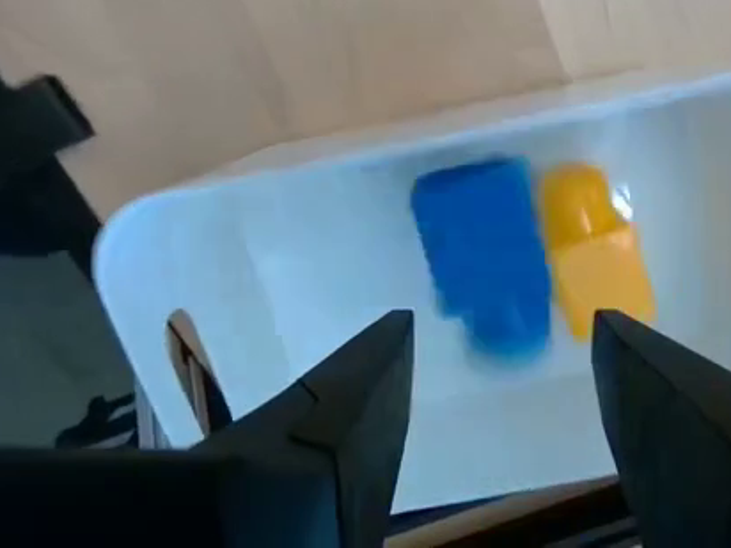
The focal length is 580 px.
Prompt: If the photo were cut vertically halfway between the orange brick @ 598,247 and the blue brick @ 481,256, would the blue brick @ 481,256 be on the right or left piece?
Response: left

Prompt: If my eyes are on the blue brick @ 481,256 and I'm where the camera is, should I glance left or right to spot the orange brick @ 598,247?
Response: right

